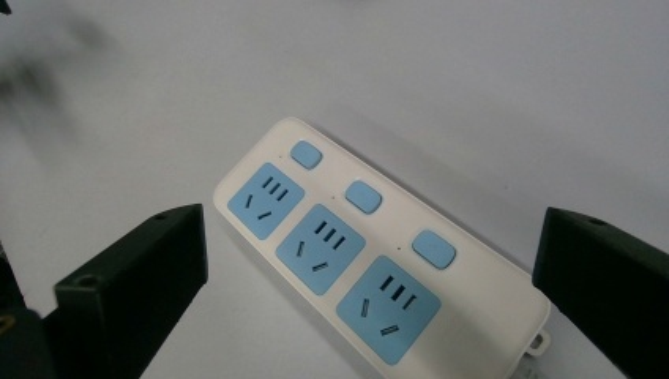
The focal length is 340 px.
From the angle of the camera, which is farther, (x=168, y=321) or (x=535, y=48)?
(x=535, y=48)

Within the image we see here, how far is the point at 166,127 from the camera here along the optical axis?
0.269 m

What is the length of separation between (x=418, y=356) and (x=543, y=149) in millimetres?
128

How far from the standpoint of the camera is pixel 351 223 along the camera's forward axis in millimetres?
166

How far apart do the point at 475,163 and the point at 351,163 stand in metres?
0.071

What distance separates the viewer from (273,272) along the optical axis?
198mm

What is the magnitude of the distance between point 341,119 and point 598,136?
0.144 m

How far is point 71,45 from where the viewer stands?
357 mm

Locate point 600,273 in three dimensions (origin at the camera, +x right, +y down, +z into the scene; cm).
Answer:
(5.7, 1.8, 7.3)

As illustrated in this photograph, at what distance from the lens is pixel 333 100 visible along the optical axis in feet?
0.772

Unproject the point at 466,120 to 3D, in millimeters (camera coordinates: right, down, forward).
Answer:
(78, -41, 203)

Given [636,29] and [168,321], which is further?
[636,29]

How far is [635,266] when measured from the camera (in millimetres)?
66

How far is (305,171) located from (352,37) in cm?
12.7

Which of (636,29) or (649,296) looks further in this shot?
(636,29)

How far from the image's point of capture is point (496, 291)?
0.138m

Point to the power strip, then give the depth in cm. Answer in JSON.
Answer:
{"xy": [371, 253], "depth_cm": 15.8}

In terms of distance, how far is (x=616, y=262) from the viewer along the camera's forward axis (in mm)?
69
